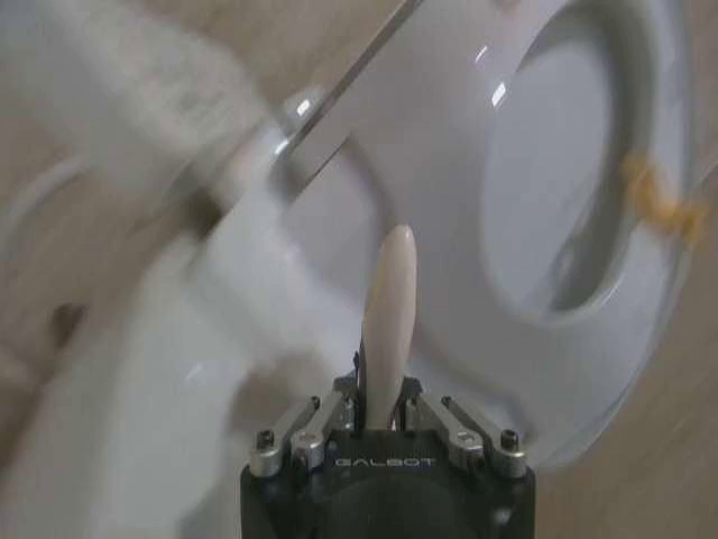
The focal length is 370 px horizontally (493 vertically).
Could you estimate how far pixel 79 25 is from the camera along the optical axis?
132 millimetres

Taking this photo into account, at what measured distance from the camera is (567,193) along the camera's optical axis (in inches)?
16.24

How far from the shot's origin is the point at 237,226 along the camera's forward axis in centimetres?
30.5

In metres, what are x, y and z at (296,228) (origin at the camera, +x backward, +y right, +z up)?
(-0.332, -0.058, 0.031)

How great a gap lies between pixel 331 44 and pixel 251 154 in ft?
0.865

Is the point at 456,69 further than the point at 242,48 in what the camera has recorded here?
No

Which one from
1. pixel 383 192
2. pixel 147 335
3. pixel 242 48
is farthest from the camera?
pixel 242 48

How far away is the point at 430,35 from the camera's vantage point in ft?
0.843

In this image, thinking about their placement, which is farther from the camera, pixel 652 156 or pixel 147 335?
pixel 652 156

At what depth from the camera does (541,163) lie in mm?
394

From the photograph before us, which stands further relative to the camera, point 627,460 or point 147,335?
point 627,460

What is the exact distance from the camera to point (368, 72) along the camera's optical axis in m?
0.275

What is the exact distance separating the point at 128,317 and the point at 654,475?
0.726 m

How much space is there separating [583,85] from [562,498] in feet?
1.687

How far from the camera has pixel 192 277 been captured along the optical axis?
0.919 ft

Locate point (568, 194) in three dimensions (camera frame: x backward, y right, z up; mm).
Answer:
(-413, 239, 68)

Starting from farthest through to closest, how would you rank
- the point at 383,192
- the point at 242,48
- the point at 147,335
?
the point at 242,48 → the point at 383,192 → the point at 147,335

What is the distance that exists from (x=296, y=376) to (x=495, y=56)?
248mm

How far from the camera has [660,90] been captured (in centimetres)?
40.8

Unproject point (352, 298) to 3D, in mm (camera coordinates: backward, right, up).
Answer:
(-344, -7, -18)

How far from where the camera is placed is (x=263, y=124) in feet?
1.132

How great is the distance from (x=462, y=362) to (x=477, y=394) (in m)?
0.036

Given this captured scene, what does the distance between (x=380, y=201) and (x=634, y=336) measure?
288mm
